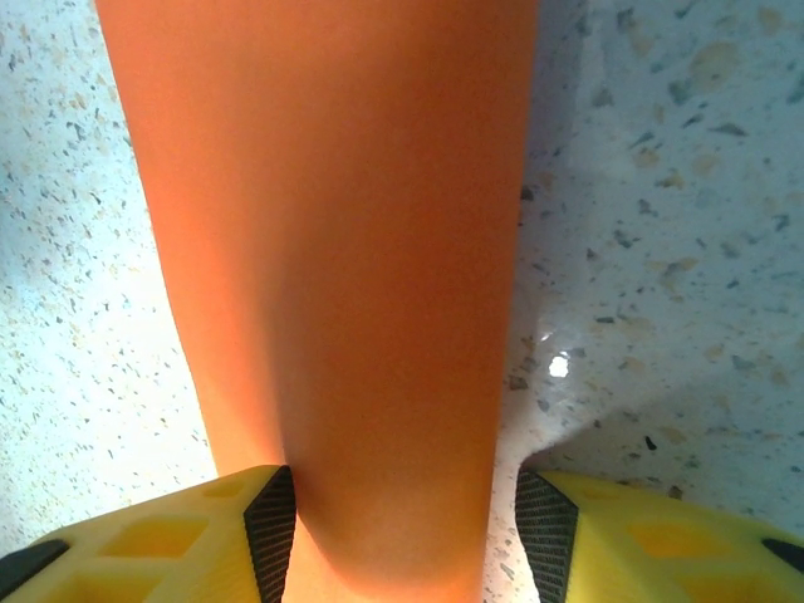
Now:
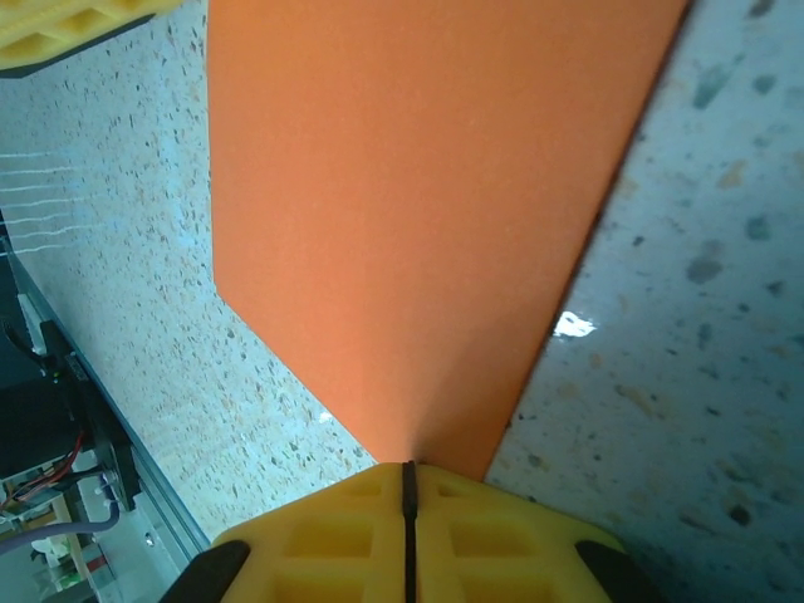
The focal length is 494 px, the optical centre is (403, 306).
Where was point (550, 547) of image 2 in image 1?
on the gripper
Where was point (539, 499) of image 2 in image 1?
moved
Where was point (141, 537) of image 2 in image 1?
out of view
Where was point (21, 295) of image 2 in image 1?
out of view
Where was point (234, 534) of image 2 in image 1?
on the gripper
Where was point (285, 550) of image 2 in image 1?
on the gripper
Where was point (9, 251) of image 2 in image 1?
out of view
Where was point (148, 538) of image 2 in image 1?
out of view
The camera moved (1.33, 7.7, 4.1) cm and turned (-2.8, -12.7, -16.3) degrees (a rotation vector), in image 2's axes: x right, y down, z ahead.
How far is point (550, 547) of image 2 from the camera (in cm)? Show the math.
Same point in image 1: it moves with the camera, so can't triangulate
Depth ≈ 6.1 cm
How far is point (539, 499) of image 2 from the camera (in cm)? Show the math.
Same point in image 1: it moved, so can't triangulate
Depth ≈ 7.3 cm
